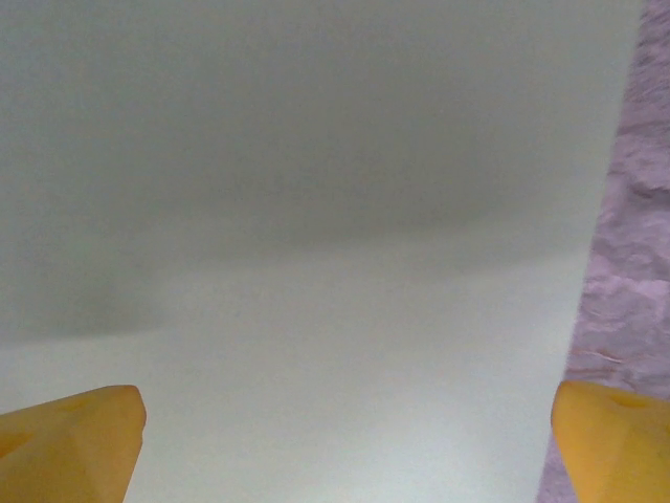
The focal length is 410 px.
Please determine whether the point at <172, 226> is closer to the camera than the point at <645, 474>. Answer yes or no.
no

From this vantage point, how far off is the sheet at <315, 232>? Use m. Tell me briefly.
Roughly 0.107 metres from the viewpoint.

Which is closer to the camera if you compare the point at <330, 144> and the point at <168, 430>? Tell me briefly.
The point at <330, 144>, I think.

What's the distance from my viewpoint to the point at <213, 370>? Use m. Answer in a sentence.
It's 0.118 metres away.

